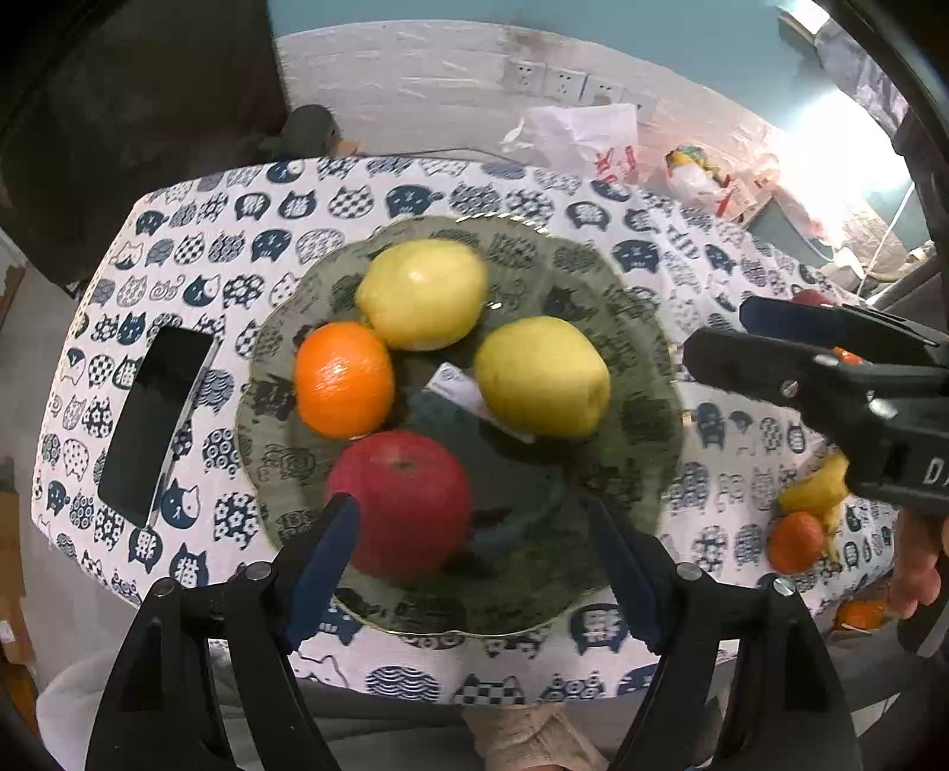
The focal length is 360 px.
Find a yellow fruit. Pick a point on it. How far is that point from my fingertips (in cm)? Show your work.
Where the fingertips would meet: at (471, 495), depth ≈ 13.1 cm
Yellow fruit: at (420, 295), depth ≈ 19.0 cm
Forward = object depth - fingertip depth = 19.0 - 13.1 = 5.9 cm
Right of the fingertips ≈ -2.8 cm
Down from the fingertips ≈ -9.1 cm
Total distance = sqrt(forward^2 + right^2 + down^2) = sqrt(5.9^2 + (-2.8)^2 + (-9.1)^2) = 11.2 cm
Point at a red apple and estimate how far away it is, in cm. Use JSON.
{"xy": [410, 488], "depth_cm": 14.4}
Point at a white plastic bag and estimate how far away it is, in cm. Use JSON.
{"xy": [594, 143], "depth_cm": 53.6}
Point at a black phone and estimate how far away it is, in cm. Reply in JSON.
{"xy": [163, 392], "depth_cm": 20.4}
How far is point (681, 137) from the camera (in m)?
0.578
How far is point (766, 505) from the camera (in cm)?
21.2
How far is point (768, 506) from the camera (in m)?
0.211
